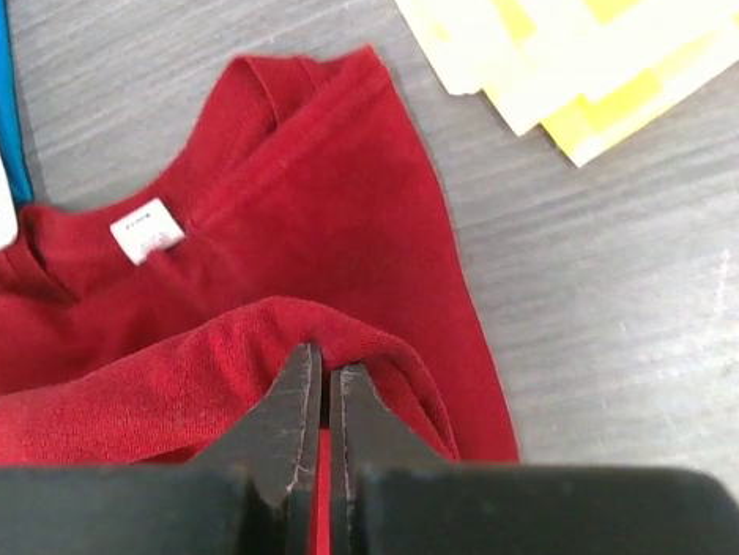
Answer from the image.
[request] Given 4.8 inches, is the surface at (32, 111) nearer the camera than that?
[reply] no
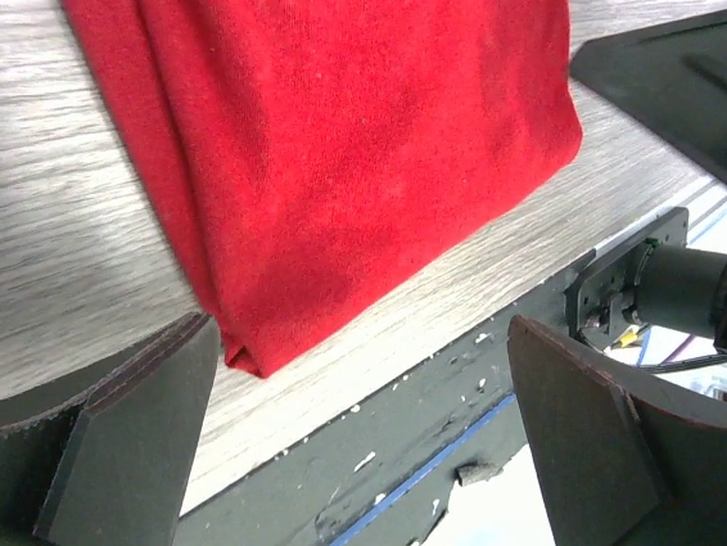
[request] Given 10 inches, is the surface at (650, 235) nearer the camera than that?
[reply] no
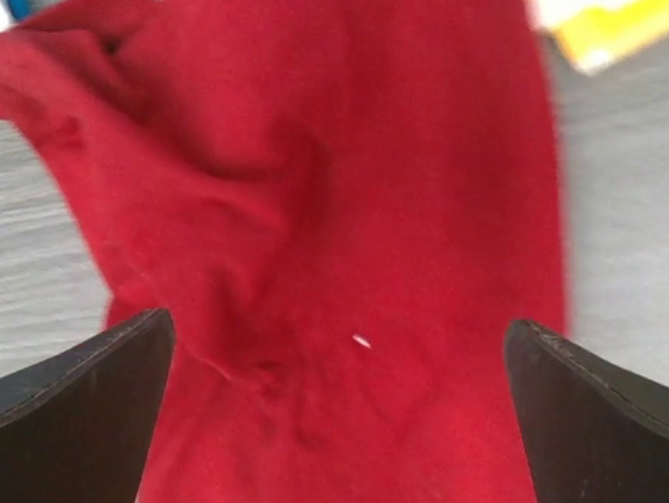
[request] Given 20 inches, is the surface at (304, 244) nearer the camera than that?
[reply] yes
